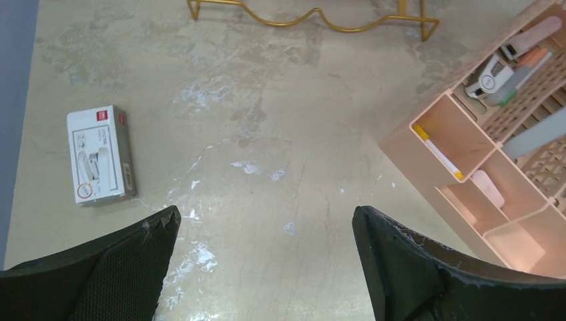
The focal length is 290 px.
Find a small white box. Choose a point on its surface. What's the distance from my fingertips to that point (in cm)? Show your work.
Where the fingertips would meet: pixel (272, 212), depth ≈ 14.8 cm
Small white box: pixel (99, 138), depth ≈ 33.1 cm
Forward = object depth - fingertip depth = 33.1 - 14.8 = 18.3 cm
Right of the fingertips ≈ -21.1 cm
Down from the fingertips ≈ -5.3 cm
Straight-line distance = sqrt(forward^2 + right^2 + down^2) = sqrt(18.3^2 + (-21.1)^2 + (-5.3)^2) = 28.4 cm
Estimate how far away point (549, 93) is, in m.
0.38
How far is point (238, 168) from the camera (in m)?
0.37
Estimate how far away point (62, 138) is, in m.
0.36
